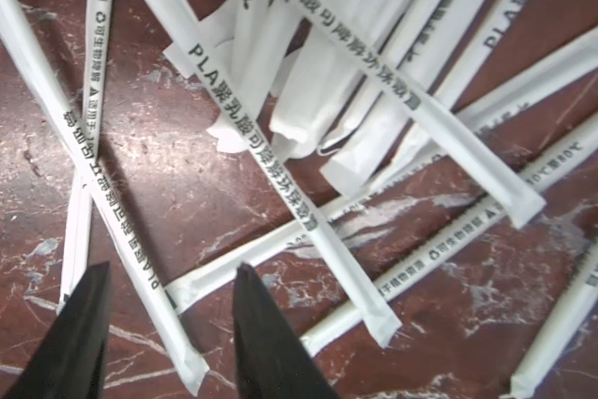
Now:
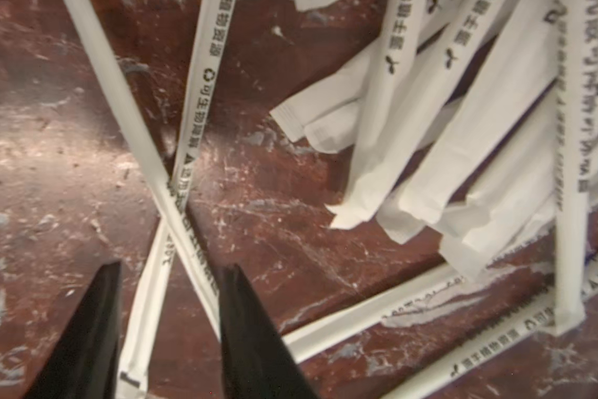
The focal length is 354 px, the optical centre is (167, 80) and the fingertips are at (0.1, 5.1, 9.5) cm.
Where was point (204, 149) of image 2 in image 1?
[112, 86]
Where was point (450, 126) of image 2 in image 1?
[303, 52]
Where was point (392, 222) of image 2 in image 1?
[277, 147]
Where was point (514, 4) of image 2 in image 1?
out of view
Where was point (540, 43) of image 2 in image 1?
out of view
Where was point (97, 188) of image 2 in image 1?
[27, 122]
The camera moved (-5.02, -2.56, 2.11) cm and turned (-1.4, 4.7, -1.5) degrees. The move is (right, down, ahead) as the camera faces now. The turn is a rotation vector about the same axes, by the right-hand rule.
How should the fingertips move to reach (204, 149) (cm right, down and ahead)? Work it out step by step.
In image 1: (112, 86)
Lens distortion: small
Corrected for the turn = (112, 86) rotated by (1.4, -4.7, 1.5) degrees = (82, 76)
Disparity in x = 82 - 204 = -122 px
Pixels from centre = 82 - 167 = -85 px
Depth = (focal length × move right - pixels from centre × move ahead) / disparity = (354 × (-5.02) - (-85) × 2.11) / (-122) = (-1777.08 - (-179.35)) / (-122) = -1597.73 / (-122) = 13.1 cm
Right of the camera ≈ 1.4 cm
Down from the camera ≈ 2.4 cm
Offset = (right, down, depth) - fingertips = (1.4, 2.4, 13.1) - (0.1, 5.1, 9.5) = (1.3, -2.7, 3.6) cm
Between the fingers? no
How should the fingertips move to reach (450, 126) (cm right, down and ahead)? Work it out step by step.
In image 1: (303, 52)
Lens distortion: small
Corrected for the turn = (303, 52) rotated by (1.4, -4.7, 1.5) degrees = (272, 47)
Disparity in x = 272 - 450 = -178 px
Pixels from centre = 272 - 167 = 105 px
Depth = (focal length × move right - pixels from centre × move ahead) / disparity = (354 × (-5.02) - 105 × 2.11) / (-178) = (-1777.08 - 221.55) / (-178) = -1998.63 / (-178) = 11.2 cm
Right of the camera = (x - centre x) × depth / focal length = (450 - 167) × 11.2 / 354 = 9.0 cm
Down from the camera = (y - centre y) × depth / focal length = (126 - 80) × 11.2 / 354 = 1.5 cm
Offset = (right, down, depth) - fingertips = (9.0, 1.5, 11.2) - (0.1, 5.1, 9.5) = (8.9, -3.6, 1.7) cm
Between the fingers? no
